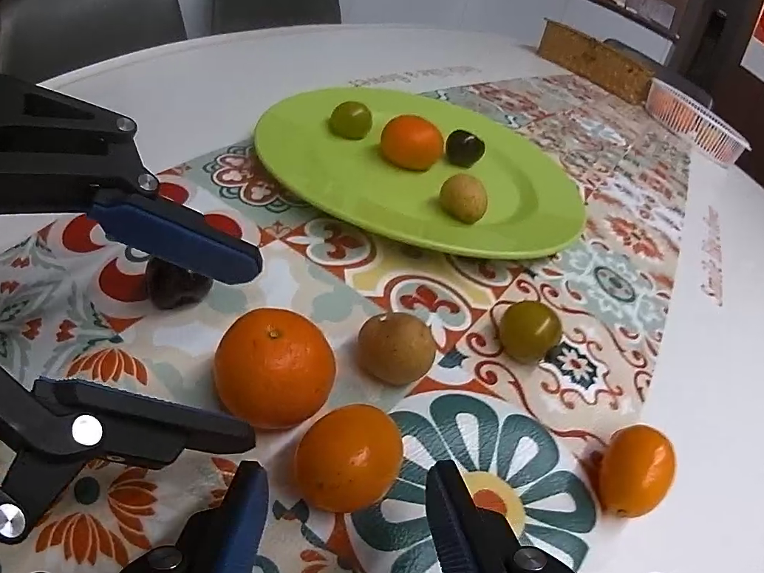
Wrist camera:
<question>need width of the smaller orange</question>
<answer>3.0 cm</answer>
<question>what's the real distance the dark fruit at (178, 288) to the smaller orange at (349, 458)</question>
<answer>9.8 cm</answer>
